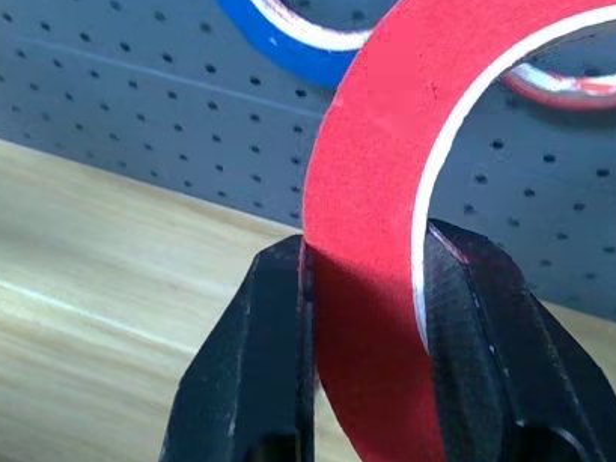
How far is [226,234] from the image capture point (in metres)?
0.374

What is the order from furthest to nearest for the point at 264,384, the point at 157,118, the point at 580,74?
the point at 157,118, the point at 580,74, the point at 264,384

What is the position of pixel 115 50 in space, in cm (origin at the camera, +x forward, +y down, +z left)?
(32.5, -10.0, 10.7)

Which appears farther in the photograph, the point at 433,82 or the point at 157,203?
the point at 157,203

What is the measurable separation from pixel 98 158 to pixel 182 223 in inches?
3.20

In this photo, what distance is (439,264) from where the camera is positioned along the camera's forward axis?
0.089m

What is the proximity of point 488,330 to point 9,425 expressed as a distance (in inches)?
11.54

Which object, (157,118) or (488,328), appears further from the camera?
(157,118)

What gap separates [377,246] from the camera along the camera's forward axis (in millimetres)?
91

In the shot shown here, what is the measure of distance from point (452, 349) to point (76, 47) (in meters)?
0.320

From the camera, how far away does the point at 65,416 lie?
298mm

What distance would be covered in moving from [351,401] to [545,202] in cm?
24.2

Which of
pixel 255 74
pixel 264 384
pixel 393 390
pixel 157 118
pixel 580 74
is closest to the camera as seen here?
pixel 264 384

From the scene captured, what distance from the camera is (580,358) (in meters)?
0.068

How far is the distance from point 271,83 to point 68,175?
18.3 cm

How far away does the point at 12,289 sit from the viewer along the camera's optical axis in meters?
0.345

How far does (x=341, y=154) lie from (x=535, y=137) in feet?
0.679

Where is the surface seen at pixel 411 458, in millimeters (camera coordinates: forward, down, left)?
(93, 35, -16)

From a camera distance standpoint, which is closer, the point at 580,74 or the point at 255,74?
the point at 580,74

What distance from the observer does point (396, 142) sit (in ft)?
0.308

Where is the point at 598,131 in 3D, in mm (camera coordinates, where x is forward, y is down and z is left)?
(258, -44, -128)

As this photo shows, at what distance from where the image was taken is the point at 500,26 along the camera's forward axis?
0.093 metres

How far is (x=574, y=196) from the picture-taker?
0.292 metres
